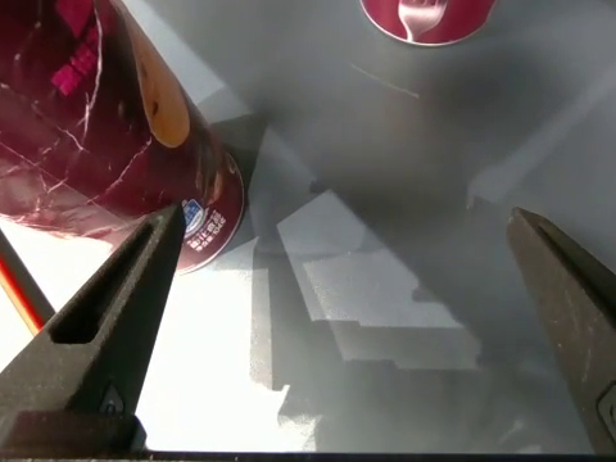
Operator: From the camera, how far is the spot at pixel (x=379, y=203)?
Robot: 193 millimetres
Operator: From the camera, how far is the spot at pixel (x=393, y=282)?
Robot: 180 millimetres
Operator: From the camera, how far is the spot at pixel (x=581, y=193)?
Robot: 189 millimetres
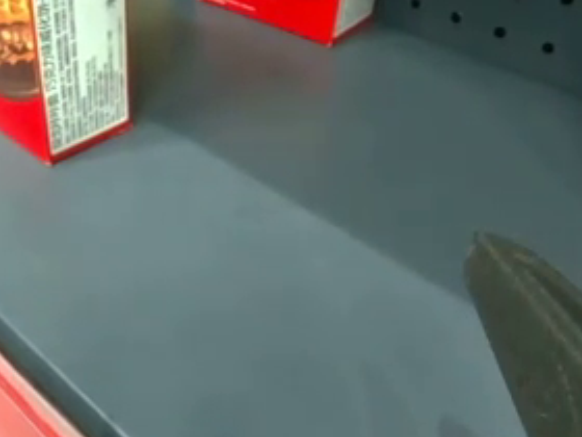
Operator: From the camera, how far is the red wafer box seen at (x=21, y=19)?
Robot: 251 millimetres
Operator: From the camera, how far is the shelf board seen at (x=312, y=373)?
Robot: 209 millimetres
Operator: From the camera, how far is the spot at pixel (x=59, y=232)?
Robot: 244 millimetres
